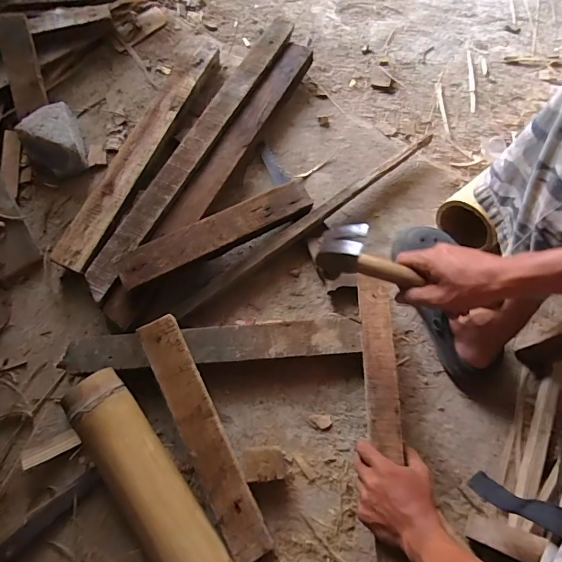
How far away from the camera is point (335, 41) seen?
3.349 feet

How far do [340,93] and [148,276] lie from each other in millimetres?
624

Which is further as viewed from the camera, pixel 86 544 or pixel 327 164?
pixel 327 164

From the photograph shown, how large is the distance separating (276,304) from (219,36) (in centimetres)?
70.9

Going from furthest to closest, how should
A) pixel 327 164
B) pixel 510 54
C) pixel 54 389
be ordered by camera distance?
pixel 510 54 → pixel 327 164 → pixel 54 389

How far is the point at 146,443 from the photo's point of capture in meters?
0.59

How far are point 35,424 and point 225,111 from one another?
0.67 metres

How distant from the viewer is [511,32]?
3.423 ft

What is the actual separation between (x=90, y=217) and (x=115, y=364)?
280mm

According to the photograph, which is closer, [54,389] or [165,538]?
[165,538]

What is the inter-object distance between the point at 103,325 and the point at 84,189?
28.7 centimetres

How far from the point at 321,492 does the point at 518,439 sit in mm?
327

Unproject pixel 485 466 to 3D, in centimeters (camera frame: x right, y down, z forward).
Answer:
(31.6, 28.6, 65.1)

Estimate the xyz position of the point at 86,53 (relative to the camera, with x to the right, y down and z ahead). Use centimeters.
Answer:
(-44.3, -51.9, 91.3)

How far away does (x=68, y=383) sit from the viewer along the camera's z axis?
68.6 cm

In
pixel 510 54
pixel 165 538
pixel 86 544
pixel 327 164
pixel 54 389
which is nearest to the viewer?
pixel 165 538

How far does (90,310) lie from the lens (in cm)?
73.5

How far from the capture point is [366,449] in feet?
1.84

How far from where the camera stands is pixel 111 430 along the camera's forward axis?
0.58 m

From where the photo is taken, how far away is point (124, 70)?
929mm

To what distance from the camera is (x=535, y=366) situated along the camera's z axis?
0.69 metres

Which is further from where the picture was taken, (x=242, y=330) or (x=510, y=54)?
(x=510, y=54)

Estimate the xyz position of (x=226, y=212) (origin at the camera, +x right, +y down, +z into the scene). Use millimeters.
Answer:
(-96, -121, 722)
